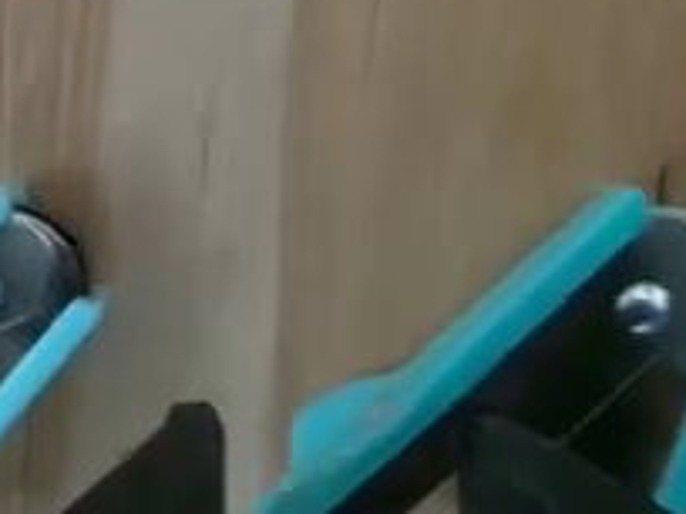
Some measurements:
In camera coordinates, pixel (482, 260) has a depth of 13.4 centimeters.
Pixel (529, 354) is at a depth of 13.2 centimeters.
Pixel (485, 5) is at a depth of 12.6 centimeters.
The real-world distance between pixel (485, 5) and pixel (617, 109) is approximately 1.9 centimeters.
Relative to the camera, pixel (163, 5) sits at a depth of 12.9 centimeters.
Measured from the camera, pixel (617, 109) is 12.8 centimeters away.
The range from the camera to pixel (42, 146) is 13.6 centimeters.
